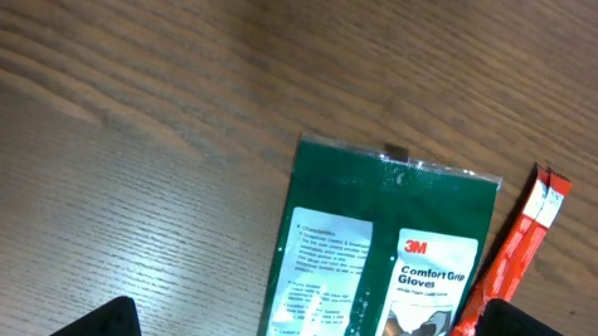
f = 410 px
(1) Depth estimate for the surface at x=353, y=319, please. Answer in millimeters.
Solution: Around 259 mm.
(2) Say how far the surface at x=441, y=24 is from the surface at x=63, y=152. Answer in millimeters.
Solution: Around 236 mm.
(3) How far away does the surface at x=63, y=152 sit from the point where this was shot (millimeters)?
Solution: Around 234 mm.
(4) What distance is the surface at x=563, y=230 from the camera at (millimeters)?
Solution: Around 285 mm.
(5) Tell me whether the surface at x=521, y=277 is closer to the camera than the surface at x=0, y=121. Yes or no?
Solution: No.
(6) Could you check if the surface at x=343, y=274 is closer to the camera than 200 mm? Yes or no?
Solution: No.
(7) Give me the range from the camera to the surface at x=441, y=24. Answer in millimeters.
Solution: Around 252 mm.
